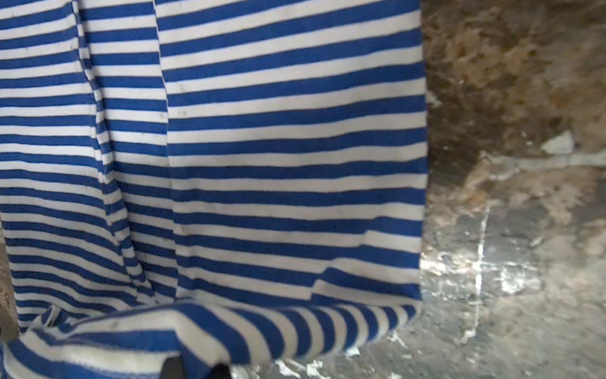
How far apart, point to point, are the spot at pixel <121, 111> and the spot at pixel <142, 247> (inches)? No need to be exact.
~2 in
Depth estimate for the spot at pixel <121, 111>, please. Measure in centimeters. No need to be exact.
~16 cm
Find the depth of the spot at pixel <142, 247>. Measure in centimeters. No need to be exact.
~18 cm
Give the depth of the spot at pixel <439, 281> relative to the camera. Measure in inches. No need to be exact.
~6 in
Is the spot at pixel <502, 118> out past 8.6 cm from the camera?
yes
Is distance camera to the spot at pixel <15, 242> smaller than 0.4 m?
yes
